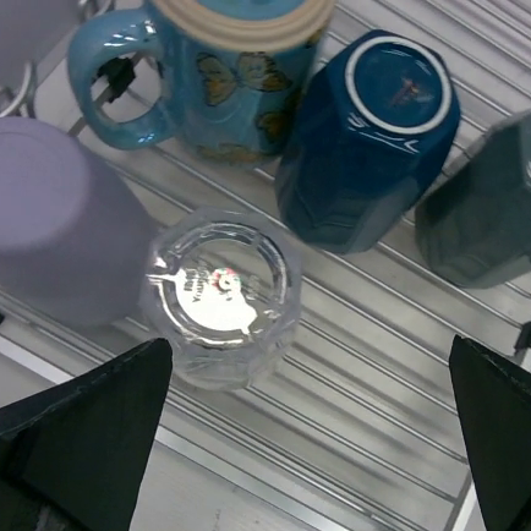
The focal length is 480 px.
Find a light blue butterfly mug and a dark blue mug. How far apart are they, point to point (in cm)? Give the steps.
Light blue butterfly mug: at (235, 60), depth ≈ 19.6 cm
Dark blue mug: at (377, 122), depth ≈ 19.3 cm
Offset across the image ≈ 6.5 cm
Depth offset = 19.6 - 19.3 = 0.3 cm
Straight-line distance = √(offset across the image² + depth offset²) = √(6.5² + 0.3²) = 6.5 cm
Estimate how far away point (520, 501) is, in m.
0.098
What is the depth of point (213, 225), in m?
0.198
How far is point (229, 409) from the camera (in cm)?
31.0
